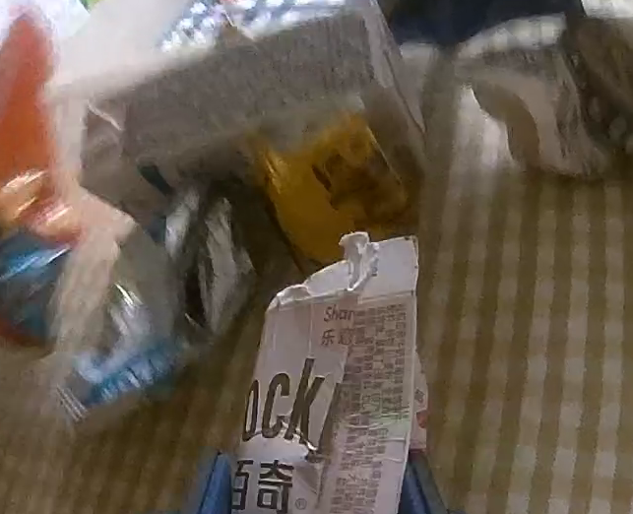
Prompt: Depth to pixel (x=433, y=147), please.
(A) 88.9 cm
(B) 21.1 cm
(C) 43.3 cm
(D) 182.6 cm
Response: B

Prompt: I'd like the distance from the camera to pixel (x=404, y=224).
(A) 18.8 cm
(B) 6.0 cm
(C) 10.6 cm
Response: A

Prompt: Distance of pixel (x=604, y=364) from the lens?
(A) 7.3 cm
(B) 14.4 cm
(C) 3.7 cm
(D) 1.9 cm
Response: B

